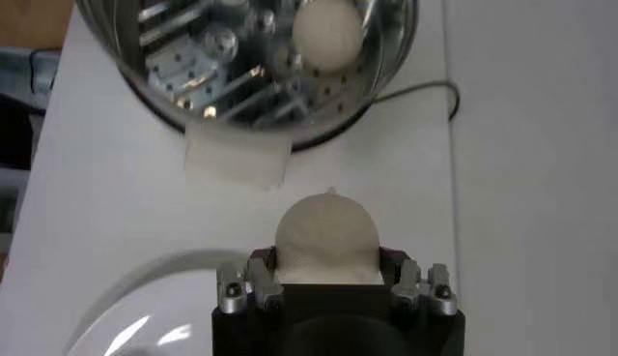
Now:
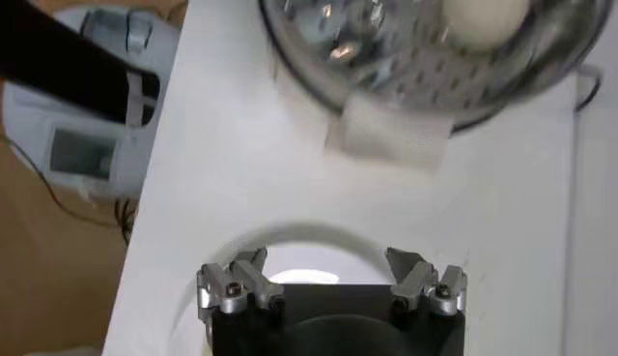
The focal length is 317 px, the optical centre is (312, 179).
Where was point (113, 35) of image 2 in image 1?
[15, 76]
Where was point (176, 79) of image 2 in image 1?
[53, 119]
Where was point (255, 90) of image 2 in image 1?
[140, 124]
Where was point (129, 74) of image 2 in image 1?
[32, 117]
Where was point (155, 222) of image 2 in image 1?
[31, 270]
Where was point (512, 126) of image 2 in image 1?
[394, 138]
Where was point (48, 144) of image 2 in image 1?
out of view
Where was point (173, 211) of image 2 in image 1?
[52, 255]
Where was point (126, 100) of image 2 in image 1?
[30, 145]
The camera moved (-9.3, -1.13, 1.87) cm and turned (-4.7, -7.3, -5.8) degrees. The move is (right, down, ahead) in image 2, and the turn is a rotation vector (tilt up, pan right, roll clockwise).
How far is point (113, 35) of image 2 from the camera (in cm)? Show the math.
Same point in image 1: (15, 76)
Lens distortion: small
Without the rotation = (15, 76) rotated by (4.7, 7.3, 5.8) degrees = (87, 33)
Parallax in x = 87 - 113 = -26 px
Pixels from centre = 87 - 312 = -225 px
Depth = (focal length * move right - pixels from centre * move ahead) / parallax = (317 * (-9.3) - (-225) * 1.87) / (-26) = (-2948.1 - (-420.75)) / (-26) = -2527.35 / (-26) = 97.2 cm
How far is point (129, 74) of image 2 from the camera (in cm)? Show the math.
Same point in image 1: (32, 117)
Lens distortion: small
Without the rotation = (32, 117) rotated by (4.7, 7.3, 5.8) degrees = (100, 73)
Parallax in x = 100 - 129 = -29 px
Pixels from centre = 100 - 312 = -212 px
Depth = (focal length * move right - pixels from centre * move ahead) / parallax = (317 * (-9.3) - (-212) * 1.87) / (-29) = (-2948.1 - (-396.44)) / (-29) = -2551.66 / (-29) = 88.0 cm
